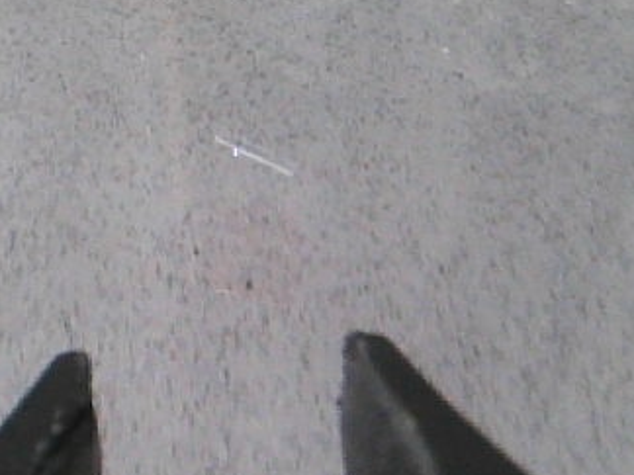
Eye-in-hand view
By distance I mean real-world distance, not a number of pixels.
Euclidean distance the spot at (x=355, y=452) to the spot at (x=543, y=329) ... 0.238m
Euclidean distance the spot at (x=233, y=190) to the spot at (x=177, y=151) ... 0.035m
Euclidean distance the spot at (x=280, y=229) to the spot at (x=543, y=257) ... 0.099m
sensor-to-spot at (x=543, y=329) distance ... 0.345m
